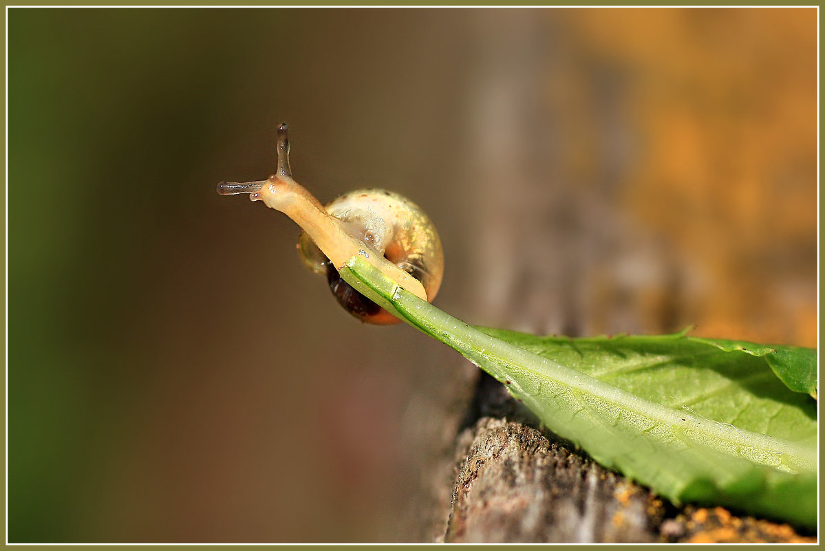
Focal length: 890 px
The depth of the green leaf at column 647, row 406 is 5 cm.
